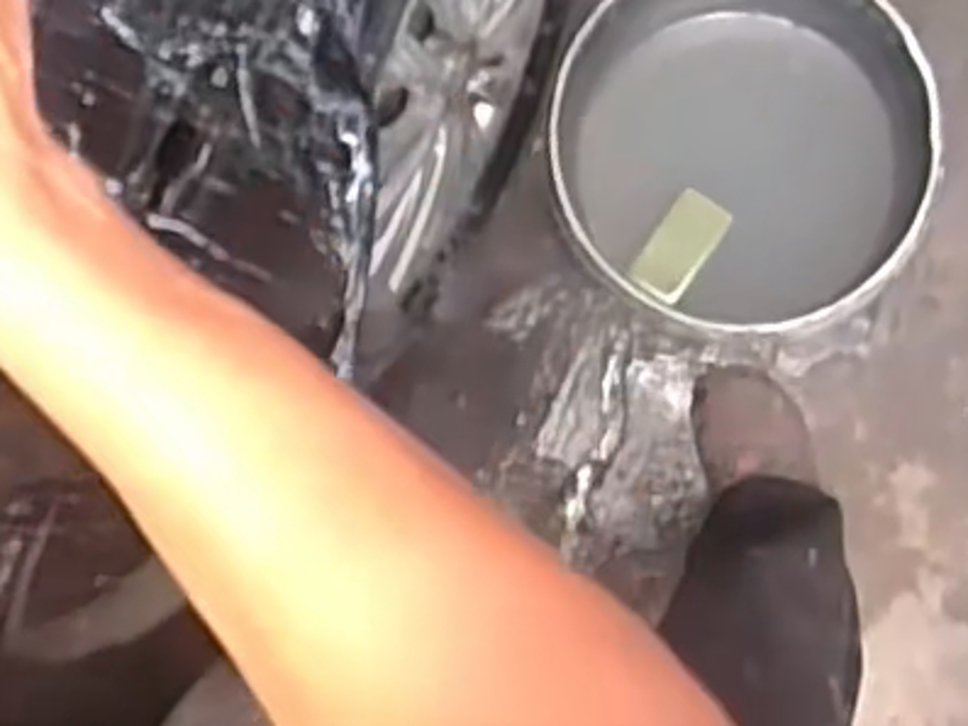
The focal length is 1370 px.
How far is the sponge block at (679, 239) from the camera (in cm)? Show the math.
Edge pixels: (713, 199), (647, 293)
Actual size ≈ 9.8 cm
Size in pixels = sqrt((713 - 647)^2 + (293 - 199)^2) = 115 px
Distance = focal length * actual size / size in pixels = 1370 * 9.8 / 115 = 116.7 cm
